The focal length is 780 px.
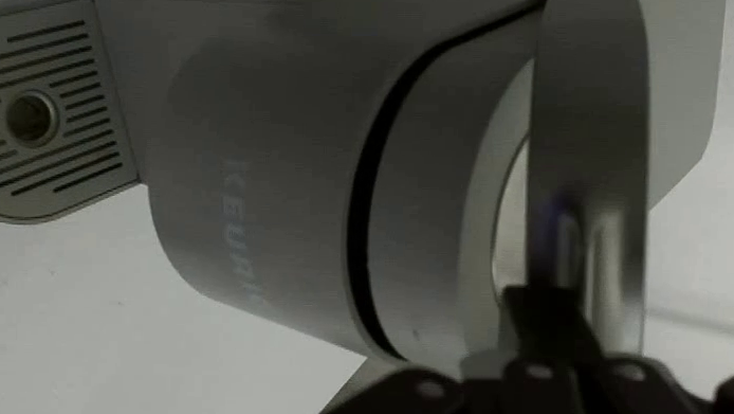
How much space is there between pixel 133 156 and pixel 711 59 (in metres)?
0.31

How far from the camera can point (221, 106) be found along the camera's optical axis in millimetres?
243

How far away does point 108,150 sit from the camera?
0.43 metres

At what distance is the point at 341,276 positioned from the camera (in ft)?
0.70

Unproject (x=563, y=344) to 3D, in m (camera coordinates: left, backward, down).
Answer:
(-0.036, -0.138, 0.025)

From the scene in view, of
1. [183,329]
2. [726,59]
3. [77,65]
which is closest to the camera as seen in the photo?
[77,65]

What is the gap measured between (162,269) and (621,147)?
1.315 feet

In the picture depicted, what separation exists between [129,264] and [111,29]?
0.15 metres

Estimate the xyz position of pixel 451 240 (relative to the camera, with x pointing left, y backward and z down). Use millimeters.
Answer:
(-22, -197, 9)

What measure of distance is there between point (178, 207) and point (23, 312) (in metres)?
0.24

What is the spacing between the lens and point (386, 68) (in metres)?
0.22

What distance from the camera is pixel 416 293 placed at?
207 millimetres

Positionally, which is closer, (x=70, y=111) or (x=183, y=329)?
(x=70, y=111)

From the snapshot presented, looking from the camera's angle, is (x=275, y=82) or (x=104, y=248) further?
(x=104, y=248)

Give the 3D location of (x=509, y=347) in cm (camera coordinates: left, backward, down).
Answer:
(-2.8, -14.9, 2.7)

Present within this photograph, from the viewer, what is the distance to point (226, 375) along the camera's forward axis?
57.3cm

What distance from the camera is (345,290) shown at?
0.22m

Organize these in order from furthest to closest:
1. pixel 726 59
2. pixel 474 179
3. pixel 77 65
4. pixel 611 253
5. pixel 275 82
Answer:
pixel 726 59 > pixel 77 65 > pixel 275 82 > pixel 474 179 > pixel 611 253

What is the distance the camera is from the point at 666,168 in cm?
32.6

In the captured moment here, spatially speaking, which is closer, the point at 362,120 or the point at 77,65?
the point at 362,120

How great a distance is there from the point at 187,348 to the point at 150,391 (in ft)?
0.12

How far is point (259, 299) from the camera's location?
0.25 metres

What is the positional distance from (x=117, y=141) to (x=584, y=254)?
0.34 m
